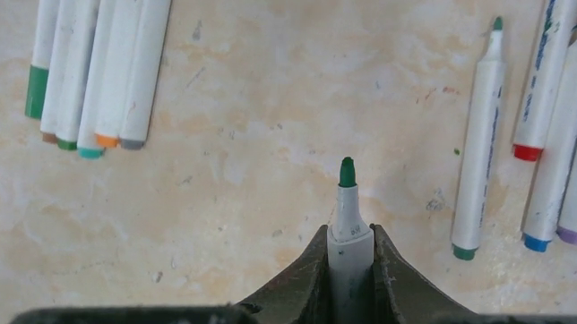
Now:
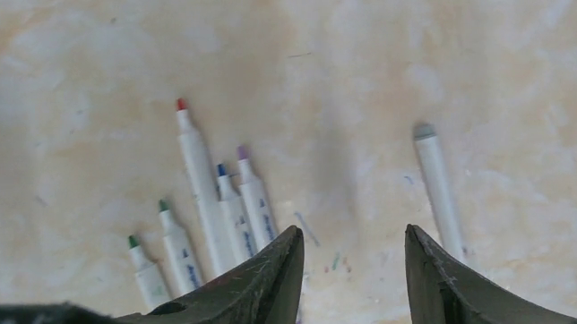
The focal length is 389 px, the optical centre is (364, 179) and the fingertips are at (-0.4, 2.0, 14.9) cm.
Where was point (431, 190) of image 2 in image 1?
out of view
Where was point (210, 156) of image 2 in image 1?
out of view
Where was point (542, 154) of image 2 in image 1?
out of view
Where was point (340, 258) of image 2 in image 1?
out of view
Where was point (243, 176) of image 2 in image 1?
out of view
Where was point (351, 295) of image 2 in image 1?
out of view
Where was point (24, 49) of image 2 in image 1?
out of view
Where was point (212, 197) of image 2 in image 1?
[567, 36]
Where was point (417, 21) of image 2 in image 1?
out of view
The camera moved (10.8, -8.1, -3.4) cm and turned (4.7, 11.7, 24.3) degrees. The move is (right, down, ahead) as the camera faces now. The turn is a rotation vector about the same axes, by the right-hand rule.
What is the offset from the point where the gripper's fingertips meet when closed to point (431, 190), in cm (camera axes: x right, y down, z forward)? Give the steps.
Same point in image 1: out of view, so can't triangulate
Depth by eye ≈ 22.9 cm
Right of the camera = (x - centre x) × depth / focal length = (431 - 364) × 22.9 / 389 = 3.9 cm
Down from the camera = (y - centre y) × depth / focal length = (190 - 179) × 22.9 / 389 = 0.6 cm
Offset = (right, down, depth) - fingertips = (3.9, 0.6, 22.9) - (-0.4, 2.0, 14.9) = (4.3, -1.4, 8.0) cm
Would closing now pinch that exact spot? no
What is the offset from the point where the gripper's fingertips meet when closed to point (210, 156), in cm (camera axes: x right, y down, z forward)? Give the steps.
Same point in image 1: out of view, so can't triangulate
Depth by eye ≈ 22.1 cm
Right of the camera = (x - centre x) × depth / focal length = (210 - 364) × 22.1 / 389 = -8.7 cm
Down from the camera = (y - centre y) × depth / focal length = (156 - 179) × 22.1 / 389 = -1.3 cm
Offset = (right, down, depth) - fingertips = (-8.7, -1.3, 22.1) - (-0.4, 2.0, 14.9) = (-8.3, -3.3, 7.2) cm
Would closing now pinch that exact spot? no
